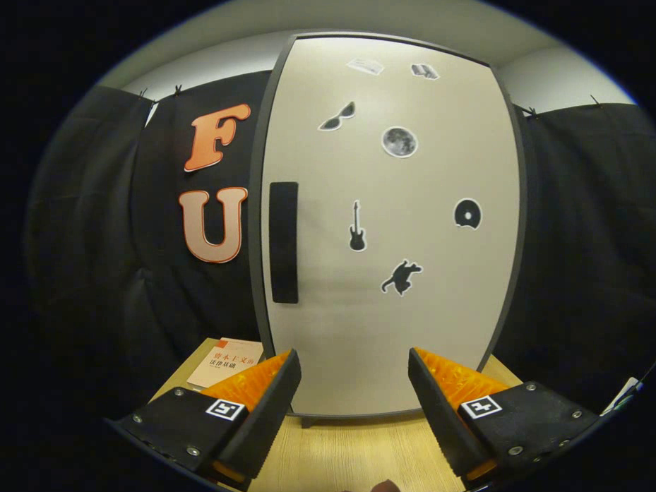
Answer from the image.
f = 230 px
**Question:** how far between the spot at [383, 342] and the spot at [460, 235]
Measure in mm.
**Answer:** It comes to 202 mm.

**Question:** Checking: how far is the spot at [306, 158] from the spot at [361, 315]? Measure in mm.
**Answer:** ~242 mm

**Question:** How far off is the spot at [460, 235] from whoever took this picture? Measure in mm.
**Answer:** Estimated at 266 mm.

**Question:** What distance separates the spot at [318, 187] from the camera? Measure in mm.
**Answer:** Estimated at 271 mm.

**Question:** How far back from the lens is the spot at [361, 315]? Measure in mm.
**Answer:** That's 292 mm.

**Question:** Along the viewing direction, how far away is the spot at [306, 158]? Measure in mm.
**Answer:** It's about 267 mm away.

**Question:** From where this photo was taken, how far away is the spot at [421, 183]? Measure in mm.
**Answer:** Maybe 260 mm.

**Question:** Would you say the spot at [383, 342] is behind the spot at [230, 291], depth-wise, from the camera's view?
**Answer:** Nope.

